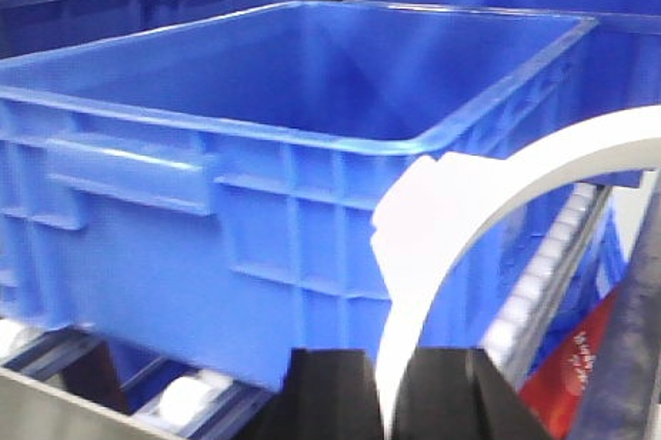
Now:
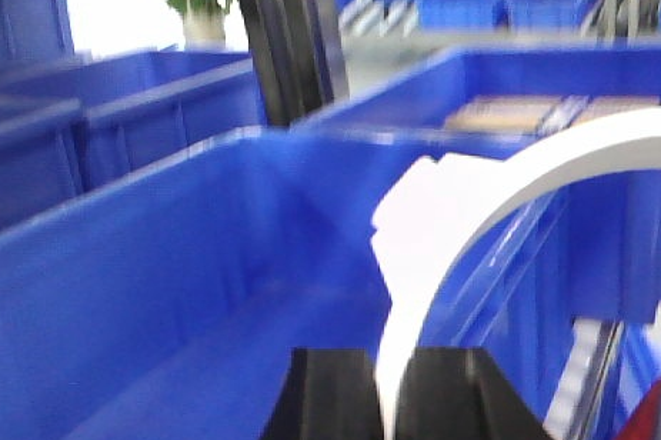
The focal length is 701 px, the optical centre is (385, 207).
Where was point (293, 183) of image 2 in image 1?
[343, 46]
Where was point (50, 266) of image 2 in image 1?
[157, 69]
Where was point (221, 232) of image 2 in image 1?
[279, 82]
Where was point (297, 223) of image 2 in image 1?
[343, 83]
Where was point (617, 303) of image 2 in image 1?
hidden
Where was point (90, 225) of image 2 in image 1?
[187, 44]
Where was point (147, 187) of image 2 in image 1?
[229, 25]
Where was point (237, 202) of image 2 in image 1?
[293, 59]
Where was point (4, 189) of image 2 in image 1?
[86, 35]
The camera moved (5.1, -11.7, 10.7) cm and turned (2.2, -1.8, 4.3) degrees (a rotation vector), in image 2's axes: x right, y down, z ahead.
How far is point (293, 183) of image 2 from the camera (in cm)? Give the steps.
Same point in image 1: (343, 46)
Lens distortion: small
Without the rotation = (343, 46) rotated by (-2.2, 1.8, -4.3) degrees = (354, 77)
Shift in y = 77 - 183 = -106 px
Pixels from centre = 77 - 207 = -130 px
Depth = (focal length · move down - pixels from centre · move ahead) / shift = (701 · (-11.7) - (-130) · 10.7) / (-106) = (-8201.7 - (-1391)) / (-106) = -6810.7 / (-106) = 64.3 cm
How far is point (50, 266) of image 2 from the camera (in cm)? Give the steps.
Same point in image 1: (157, 69)
Lens distortion: small
Without the rotation = (157, 69) rotated by (-2.2, 1.8, -4.3) degrees = (174, 114)
Shift in y = 114 - 266 = -152 px
Pixels from centre = 114 - 207 = -93 px
Depth = (focal length · move down - pixels from centre · move ahead) / shift = (701 · (-11.7) - (-93) · 10.7) / (-152) = (-8201.7 - (-995.1)) / (-152) = -7206.6 / (-152) = 47.4 cm
